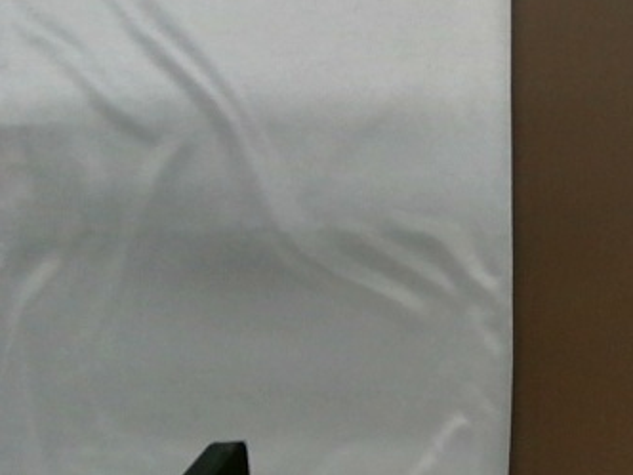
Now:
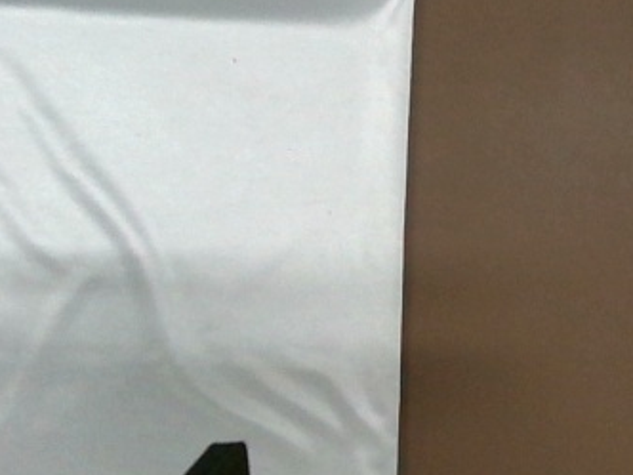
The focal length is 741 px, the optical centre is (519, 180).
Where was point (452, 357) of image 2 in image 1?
[566, 216]
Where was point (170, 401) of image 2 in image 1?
[278, 267]
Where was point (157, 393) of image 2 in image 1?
[264, 260]
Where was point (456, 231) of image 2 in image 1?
[567, 82]
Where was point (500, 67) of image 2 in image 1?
out of view
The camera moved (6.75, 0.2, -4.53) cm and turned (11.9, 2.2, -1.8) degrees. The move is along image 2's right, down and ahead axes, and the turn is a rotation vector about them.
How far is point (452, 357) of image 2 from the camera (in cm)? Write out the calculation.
Match in image 1: (566, 216)
Lens distortion: small
Without the rotation = (566, 216) rotated by (-11.9, -2.2, 1.8) degrees = (535, 375)
Parallax in x = 535 - 452 = 83 px
Pixels from centre = 535 - 519 = 16 px
Depth = (focal length * move right - pixels from centre * move ahead) / parallax = (741 * 6.75 - 16 * (-4.53)) / 83 = (5001.75 - (-72.48)) / 83 = 5074.23 / 83 = 61.1 cm
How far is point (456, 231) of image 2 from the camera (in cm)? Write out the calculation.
Match in image 1: (567, 82)
Lens distortion: small
Without the rotation = (567, 82) rotated by (-11.9, -2.2, 1.8) degrees = (539, 238)
Parallax in x = 539 - 456 = 83 px
Pixels from centre = 539 - 519 = 20 px
Depth = (focal length * move right - pixels from centre * move ahead) / parallax = (741 * 6.75 - 20 * (-4.53)) / 83 = (5001.75 - (-90.6)) / 83 = 5092.35 / 83 = 61.4 cm
